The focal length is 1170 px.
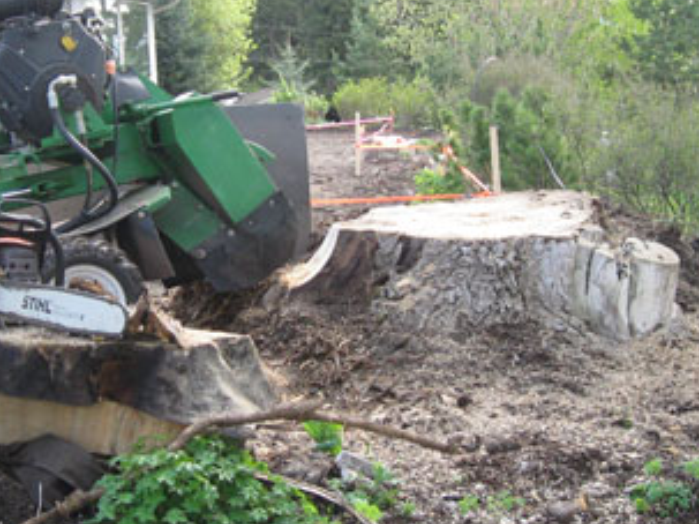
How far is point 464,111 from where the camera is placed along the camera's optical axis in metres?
10.1

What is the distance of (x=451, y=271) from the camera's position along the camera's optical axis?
5.70 m

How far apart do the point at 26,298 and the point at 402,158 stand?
464 inches

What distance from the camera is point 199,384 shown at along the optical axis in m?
3.77

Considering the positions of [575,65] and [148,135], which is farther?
[575,65]

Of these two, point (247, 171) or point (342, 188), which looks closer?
point (247, 171)

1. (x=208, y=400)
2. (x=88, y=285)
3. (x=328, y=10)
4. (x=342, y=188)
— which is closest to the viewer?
(x=208, y=400)

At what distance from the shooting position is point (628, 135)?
9.22m

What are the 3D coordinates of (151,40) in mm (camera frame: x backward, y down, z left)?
(-26223, -5027, 4503)

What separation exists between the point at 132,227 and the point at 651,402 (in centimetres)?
241

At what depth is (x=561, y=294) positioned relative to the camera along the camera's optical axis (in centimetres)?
570

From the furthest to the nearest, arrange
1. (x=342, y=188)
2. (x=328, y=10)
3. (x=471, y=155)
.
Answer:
(x=328, y=10), (x=342, y=188), (x=471, y=155)

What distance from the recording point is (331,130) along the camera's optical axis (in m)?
22.8

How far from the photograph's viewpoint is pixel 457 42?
67.7ft

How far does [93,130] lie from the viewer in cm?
545

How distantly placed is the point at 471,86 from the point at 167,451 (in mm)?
12842

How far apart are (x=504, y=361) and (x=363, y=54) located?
99.7 ft

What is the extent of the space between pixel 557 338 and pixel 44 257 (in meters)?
2.43

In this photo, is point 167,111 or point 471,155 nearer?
point 167,111

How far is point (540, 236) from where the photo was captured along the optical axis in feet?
18.8

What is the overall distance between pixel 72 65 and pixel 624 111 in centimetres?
566

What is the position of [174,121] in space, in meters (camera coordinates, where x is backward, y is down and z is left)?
(-5.53, -0.67, 0.83)

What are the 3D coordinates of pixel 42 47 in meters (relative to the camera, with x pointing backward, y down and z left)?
(-5.22, -0.97, 1.39)
